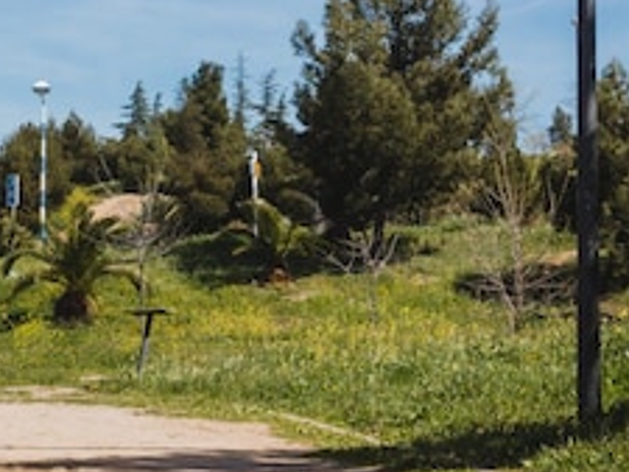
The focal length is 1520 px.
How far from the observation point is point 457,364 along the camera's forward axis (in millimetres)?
20554

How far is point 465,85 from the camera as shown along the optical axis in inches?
1908

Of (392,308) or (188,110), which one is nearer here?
(392,308)

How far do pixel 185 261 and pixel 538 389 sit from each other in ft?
94.8

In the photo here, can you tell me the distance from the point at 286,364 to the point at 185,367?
5.32ft

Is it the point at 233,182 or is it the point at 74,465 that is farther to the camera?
the point at 233,182

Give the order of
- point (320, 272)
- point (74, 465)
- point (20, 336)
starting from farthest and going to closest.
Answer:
point (320, 272) > point (20, 336) > point (74, 465)

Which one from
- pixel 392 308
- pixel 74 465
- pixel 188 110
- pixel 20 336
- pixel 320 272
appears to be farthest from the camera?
pixel 188 110

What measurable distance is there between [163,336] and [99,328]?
200 cm

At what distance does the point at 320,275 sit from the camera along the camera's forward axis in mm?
42404

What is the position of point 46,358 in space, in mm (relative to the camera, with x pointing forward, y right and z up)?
(26056, -4608, -2134)

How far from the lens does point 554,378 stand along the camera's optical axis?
1790 centimetres

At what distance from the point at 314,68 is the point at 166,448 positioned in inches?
1256

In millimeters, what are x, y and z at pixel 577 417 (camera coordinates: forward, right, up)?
(13638, 2217, -1541)

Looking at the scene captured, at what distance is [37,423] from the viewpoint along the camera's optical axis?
16.8m

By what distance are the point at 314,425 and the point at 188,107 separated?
6010 centimetres

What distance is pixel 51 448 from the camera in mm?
14355

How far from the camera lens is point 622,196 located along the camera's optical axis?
35580 mm

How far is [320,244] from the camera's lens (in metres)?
43.2

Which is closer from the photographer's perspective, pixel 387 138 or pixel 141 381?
pixel 141 381

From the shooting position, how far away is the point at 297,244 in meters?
39.5

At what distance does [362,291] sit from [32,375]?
15.7m

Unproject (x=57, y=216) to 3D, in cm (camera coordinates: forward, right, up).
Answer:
(3205, -545, 39)
